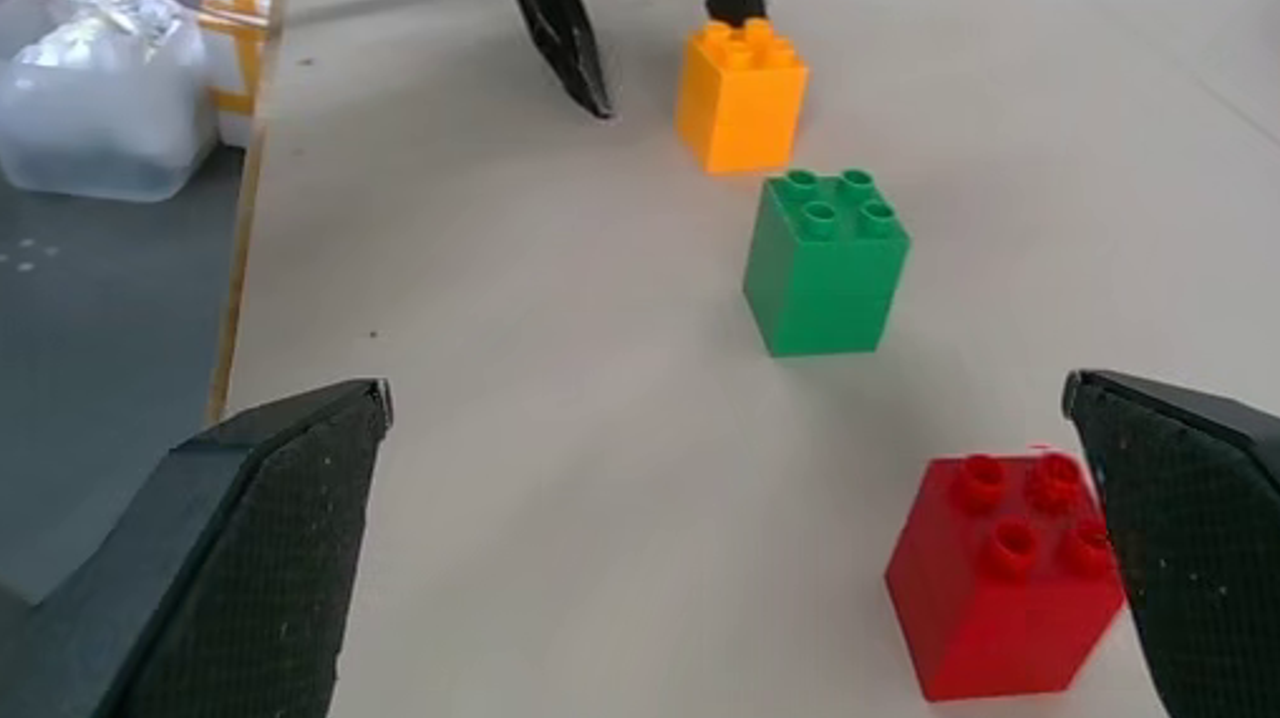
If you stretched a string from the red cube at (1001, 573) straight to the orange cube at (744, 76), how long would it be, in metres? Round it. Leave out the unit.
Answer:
0.19
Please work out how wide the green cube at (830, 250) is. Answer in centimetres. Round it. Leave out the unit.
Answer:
4
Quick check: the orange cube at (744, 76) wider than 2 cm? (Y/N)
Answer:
Y
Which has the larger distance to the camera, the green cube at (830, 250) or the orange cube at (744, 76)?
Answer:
orange cube
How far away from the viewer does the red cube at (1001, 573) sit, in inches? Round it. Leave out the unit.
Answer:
7
